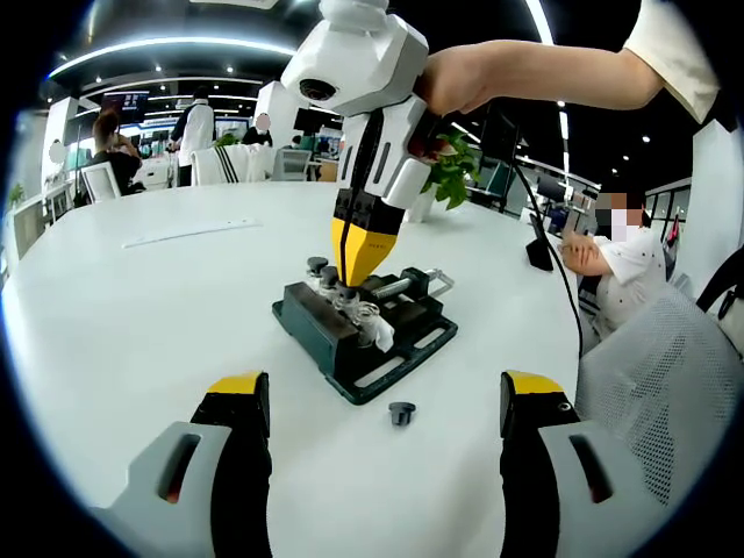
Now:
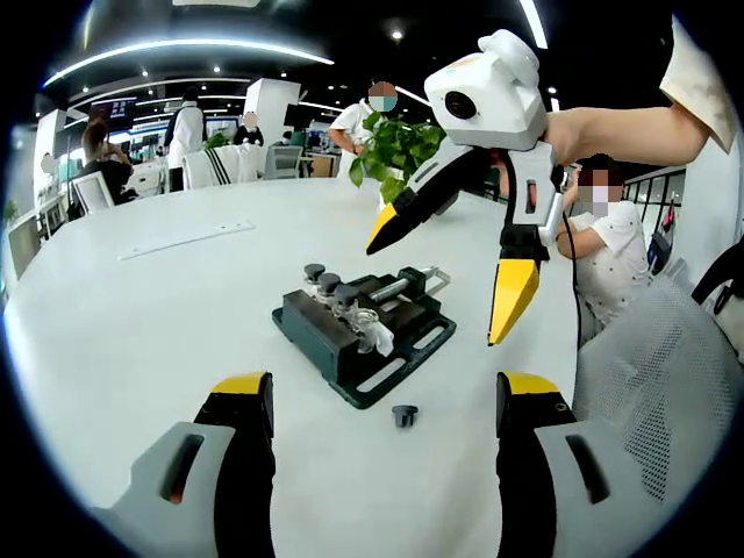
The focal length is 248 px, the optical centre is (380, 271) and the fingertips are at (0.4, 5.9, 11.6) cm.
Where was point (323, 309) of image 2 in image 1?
[324, 303]
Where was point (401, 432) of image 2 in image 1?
[398, 430]
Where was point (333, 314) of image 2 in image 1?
[333, 307]
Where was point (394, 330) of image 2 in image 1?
[395, 326]
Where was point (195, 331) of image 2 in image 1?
[195, 321]
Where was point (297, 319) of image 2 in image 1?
[297, 310]
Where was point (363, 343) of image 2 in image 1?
[362, 337]
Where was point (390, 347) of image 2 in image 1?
[389, 342]
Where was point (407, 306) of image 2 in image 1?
[409, 305]
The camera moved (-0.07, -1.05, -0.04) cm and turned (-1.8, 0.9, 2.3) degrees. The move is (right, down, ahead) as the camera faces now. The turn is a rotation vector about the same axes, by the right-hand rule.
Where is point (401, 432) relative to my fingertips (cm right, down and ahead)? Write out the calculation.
Same point in image 1: (398, 430)
Lens distortion: too large to triangulate
Estimated depth ≈ 15.0 cm
Right of the camera ≈ 1.5 cm
Down from the camera ≈ 11.5 cm
Offset = (right, down, depth) − fingertips = (1.5, 11.5, 15.0) − (0.4, 5.9, 11.6) = (1.1, 5.6, 3.4) cm
Would the fingertips close on that exact spot? no
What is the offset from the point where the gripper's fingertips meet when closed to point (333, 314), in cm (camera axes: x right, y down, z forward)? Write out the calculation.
Same point in image 1: (333, 307)
Lens distortion: small
With the camera's turn undone = (333, 307) rotated by (1.8, -0.9, -2.3) degrees = (330, 301)
Parallax in y = 301 − 314 = -13 px
Pixels from centre = 301 − 271 = 30 px
Depth = (focal length × move down − pixels from centre × move ahead) ÷ parallax = (248 × (-1.05) − 30 × (-0.04)) ÷ (-13) = (-260.4 − (-1.2)) ÷ (-13) = -259.2 ÷ (-13) = 19.9 cm
Right of the camera = (x − centre x) × depth ÷ focal length = (333 − 380) × 19.9 ÷ 248 = -3.8 cm
Down from the camera = (y − centre y) × depth ÷ focal length = (314 − 271) × 19.9 ÷ 248 = 3.5 cm
Offset = (right, down, depth) − fingertips = (-3.8, 3.5, 19.9) − (0.4, 5.9, 11.6) = (-4.2, -2.4, 8.3) cm
Would the fingertips close on that exact spot? no
